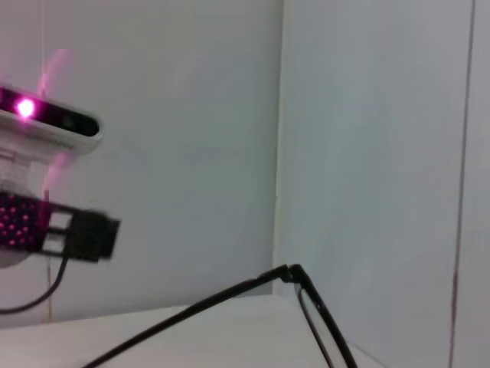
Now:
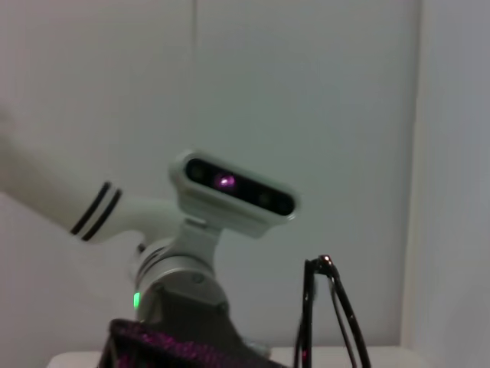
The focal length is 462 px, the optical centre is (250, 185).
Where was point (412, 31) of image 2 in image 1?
out of view
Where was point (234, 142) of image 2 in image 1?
[89, 102]
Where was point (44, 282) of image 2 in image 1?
out of view
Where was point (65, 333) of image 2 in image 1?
out of view
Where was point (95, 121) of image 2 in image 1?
out of view
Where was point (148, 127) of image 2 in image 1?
out of view
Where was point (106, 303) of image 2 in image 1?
out of view
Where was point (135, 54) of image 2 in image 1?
out of view
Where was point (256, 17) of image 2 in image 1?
out of view
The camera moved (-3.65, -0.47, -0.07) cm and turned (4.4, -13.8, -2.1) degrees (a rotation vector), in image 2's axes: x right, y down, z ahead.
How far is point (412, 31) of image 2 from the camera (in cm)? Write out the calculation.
Same point in image 1: out of view, so can't triangulate
Depth ≈ 74.6 cm
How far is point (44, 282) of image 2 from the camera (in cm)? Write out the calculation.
Same point in image 1: out of view, so can't triangulate
Depth ≈ 71.0 cm
